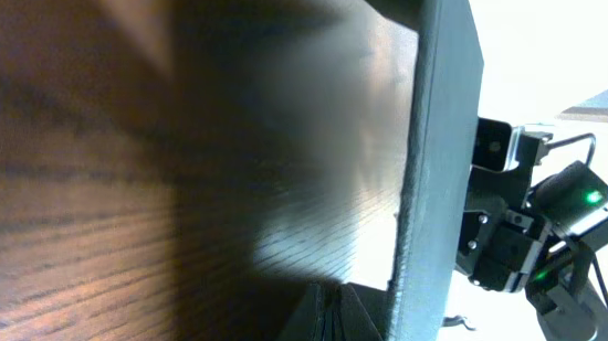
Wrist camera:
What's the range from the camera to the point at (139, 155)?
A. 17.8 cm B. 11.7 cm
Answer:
B. 11.7 cm
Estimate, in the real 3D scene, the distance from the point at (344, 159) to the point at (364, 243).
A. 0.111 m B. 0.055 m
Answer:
A. 0.111 m
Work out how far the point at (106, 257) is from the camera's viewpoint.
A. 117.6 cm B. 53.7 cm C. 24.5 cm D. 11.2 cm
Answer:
D. 11.2 cm
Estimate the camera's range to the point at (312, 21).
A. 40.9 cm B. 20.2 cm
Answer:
B. 20.2 cm
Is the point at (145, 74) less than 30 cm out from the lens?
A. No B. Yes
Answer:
B. Yes
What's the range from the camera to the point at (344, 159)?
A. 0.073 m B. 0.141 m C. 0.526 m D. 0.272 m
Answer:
D. 0.272 m
